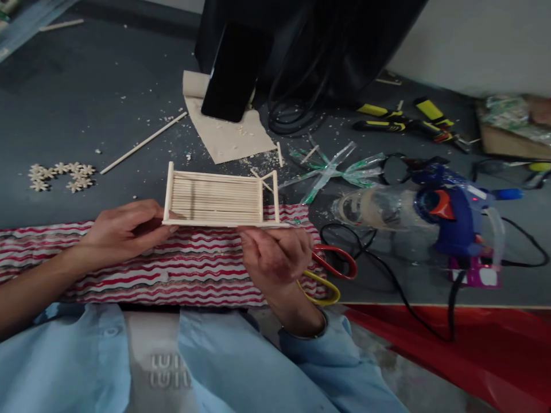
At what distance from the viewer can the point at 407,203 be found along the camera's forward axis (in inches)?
11.59

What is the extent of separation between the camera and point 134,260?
0.196m

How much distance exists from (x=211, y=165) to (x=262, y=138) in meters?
0.115

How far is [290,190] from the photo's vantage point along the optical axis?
34.9cm

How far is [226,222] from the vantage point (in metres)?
0.230

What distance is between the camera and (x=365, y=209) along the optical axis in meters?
0.326

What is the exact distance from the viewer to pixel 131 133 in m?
0.223

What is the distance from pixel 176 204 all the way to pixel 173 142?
14.5 centimetres

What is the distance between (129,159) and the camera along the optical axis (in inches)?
8.53

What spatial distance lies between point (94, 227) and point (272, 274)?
197 mm

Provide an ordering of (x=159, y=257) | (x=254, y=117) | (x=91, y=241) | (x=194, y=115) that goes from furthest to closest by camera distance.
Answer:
1. (x=254, y=117)
2. (x=194, y=115)
3. (x=159, y=257)
4. (x=91, y=241)

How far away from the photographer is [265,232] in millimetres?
216

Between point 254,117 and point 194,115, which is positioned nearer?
point 194,115

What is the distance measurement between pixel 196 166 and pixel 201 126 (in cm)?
9.3

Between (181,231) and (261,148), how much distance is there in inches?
9.02

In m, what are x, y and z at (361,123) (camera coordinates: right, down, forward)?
(0.149, -0.210, 0.434)

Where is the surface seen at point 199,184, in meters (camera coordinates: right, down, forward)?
(-0.098, -0.041, 0.229)

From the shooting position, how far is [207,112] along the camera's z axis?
284 mm

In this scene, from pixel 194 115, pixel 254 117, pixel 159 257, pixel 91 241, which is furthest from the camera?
pixel 254 117

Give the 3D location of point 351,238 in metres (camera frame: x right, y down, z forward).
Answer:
(0.120, 0.074, 0.391)

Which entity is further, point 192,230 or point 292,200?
point 292,200

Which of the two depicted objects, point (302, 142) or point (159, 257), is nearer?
point (159, 257)

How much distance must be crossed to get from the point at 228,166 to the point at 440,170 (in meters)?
0.234
